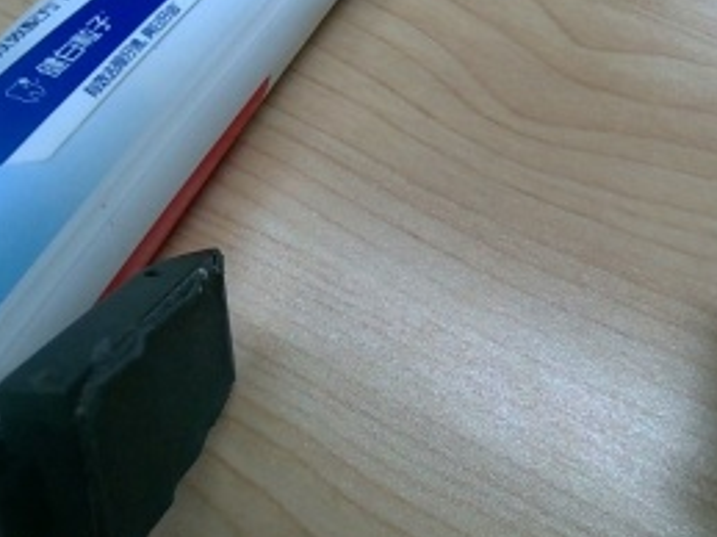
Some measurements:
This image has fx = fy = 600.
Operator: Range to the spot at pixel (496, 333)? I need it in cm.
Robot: 10.3 cm.
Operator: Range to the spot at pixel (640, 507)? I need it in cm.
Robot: 8.8 cm.
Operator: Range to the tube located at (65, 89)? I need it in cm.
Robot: 9.7 cm.
